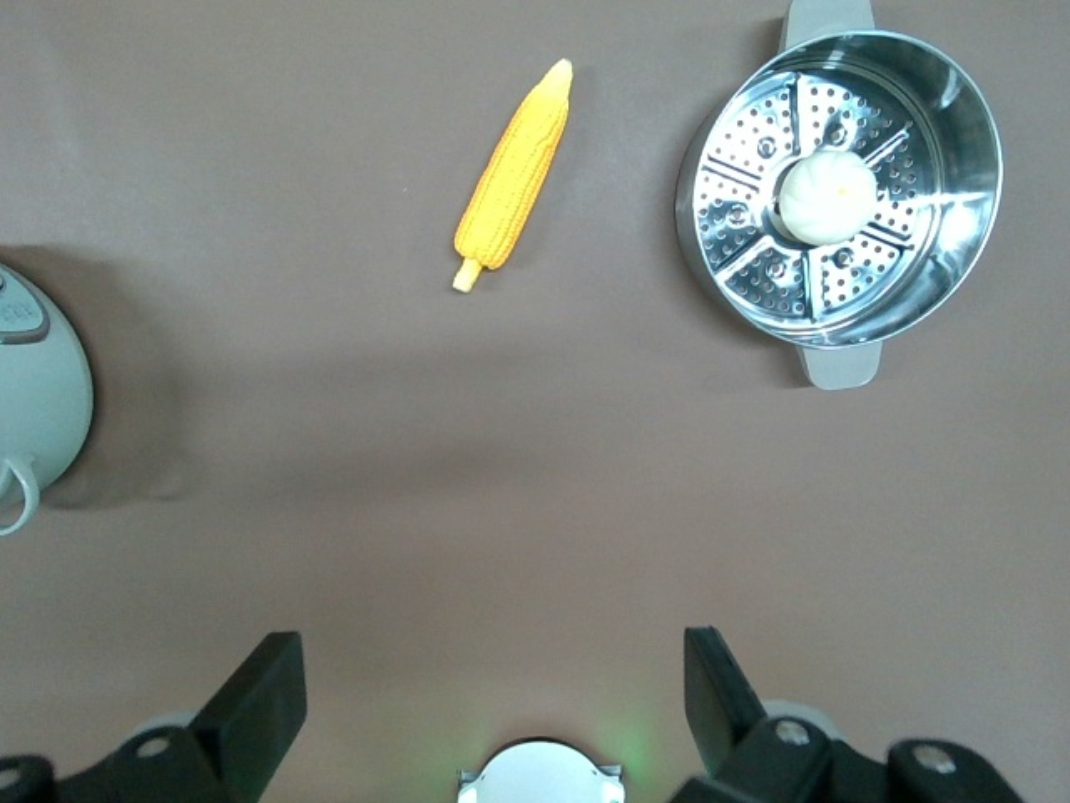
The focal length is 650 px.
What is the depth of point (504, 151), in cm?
53.8
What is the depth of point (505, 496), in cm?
64.6
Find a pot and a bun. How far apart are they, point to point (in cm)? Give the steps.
Pot: at (953, 101), depth ≈ 50.8 cm
Bun: at (823, 191), depth ≈ 52.8 cm
Gap in the image plane ≈ 11.6 cm
Depth gap = 52.8 − 50.8 = 2.0 cm
Total distance = √(gap in the image plane² + depth gap²) = √(11.6² + 2.0²) = 11.8 cm
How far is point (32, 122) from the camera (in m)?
0.570
